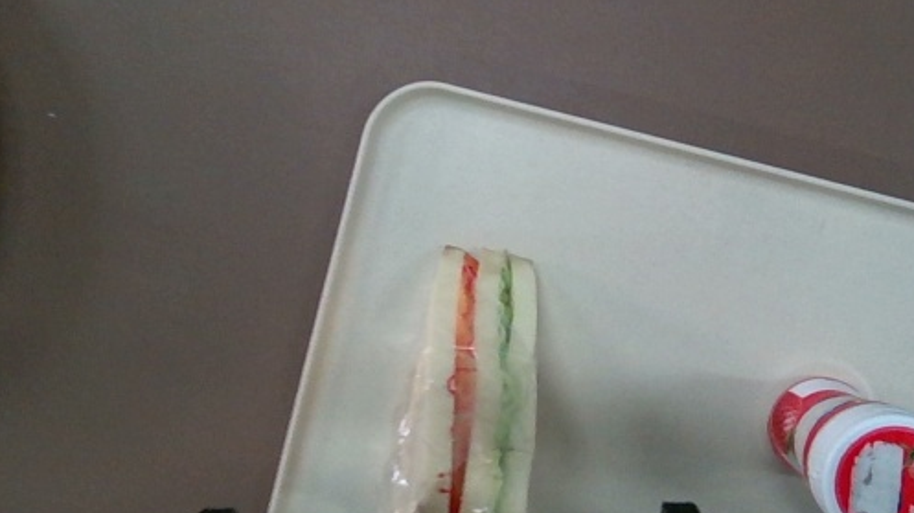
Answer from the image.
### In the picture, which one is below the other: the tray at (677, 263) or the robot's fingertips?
the robot's fingertips

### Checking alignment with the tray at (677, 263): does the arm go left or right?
right

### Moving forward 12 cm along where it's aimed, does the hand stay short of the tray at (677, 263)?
yes

